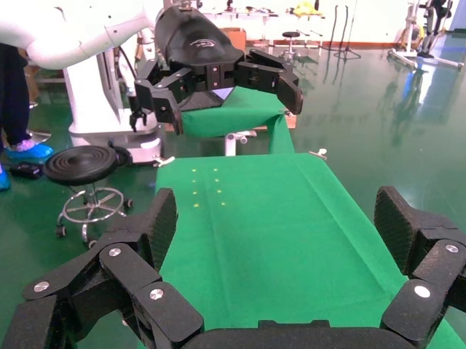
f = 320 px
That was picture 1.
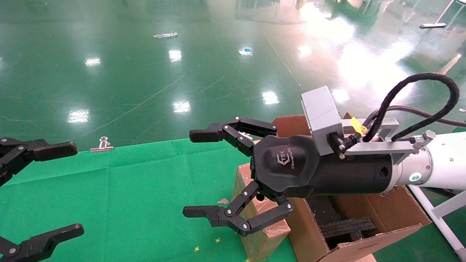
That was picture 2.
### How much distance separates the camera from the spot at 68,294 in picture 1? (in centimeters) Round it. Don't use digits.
Nine centimetres.

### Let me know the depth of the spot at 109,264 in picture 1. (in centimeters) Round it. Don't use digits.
Ten centimetres.

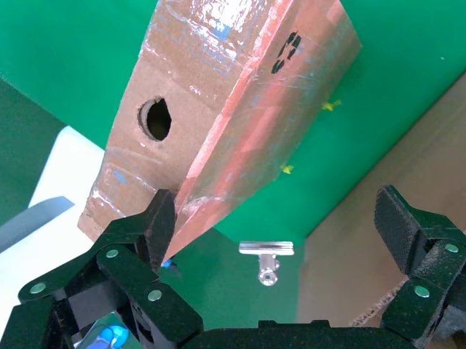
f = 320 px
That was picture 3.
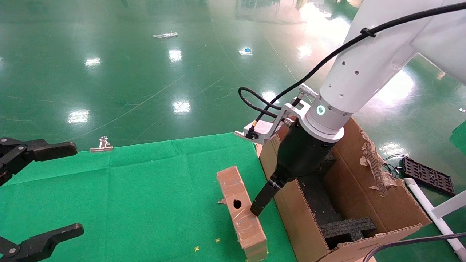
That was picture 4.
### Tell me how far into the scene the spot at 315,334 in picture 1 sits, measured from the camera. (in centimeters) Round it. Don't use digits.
Seven centimetres.

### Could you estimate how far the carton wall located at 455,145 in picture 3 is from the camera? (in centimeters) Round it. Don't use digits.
Twenty-three centimetres.

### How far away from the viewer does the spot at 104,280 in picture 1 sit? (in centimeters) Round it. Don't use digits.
Ten centimetres.

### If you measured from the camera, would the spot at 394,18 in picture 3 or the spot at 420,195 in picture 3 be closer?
The spot at 420,195 in picture 3.

